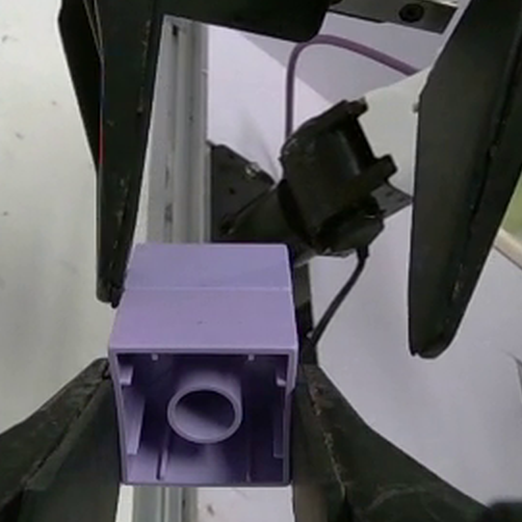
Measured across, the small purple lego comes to 1.2 inches.
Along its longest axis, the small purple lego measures 1.9 inches.
